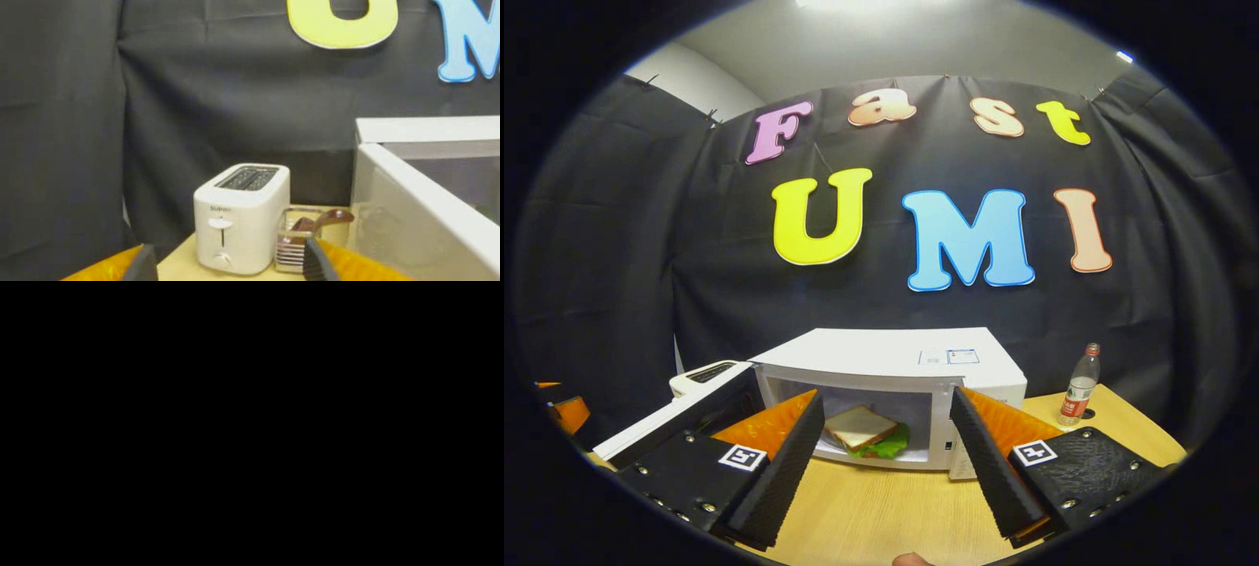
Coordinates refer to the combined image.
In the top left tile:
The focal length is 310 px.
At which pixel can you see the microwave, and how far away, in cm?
(462, 142), 37.1 cm

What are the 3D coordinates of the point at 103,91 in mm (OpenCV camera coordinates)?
(-401, -144, 760)

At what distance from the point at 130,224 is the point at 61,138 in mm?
470

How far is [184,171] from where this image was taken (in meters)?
0.889

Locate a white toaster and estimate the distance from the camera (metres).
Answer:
(240, 218), 0.468 metres

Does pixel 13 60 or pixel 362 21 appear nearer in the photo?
pixel 13 60

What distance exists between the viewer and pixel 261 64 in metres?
0.776

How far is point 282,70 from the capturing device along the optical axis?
77.1 centimetres

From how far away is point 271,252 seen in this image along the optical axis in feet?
1.691

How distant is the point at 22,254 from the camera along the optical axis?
51.1 centimetres

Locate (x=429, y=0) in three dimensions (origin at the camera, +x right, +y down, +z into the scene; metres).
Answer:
(0.514, -0.420, 0.659)

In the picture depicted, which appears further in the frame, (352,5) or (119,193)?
(119,193)

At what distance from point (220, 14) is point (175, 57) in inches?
7.51

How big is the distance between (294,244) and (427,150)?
280 mm

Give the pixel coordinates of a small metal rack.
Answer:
(301, 232)

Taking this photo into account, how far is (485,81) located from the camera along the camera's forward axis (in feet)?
2.139

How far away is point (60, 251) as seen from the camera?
0.616 meters

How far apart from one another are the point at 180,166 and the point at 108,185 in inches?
8.72

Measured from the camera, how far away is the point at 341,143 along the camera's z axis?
0.767m

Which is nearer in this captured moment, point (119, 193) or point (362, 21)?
point (362, 21)
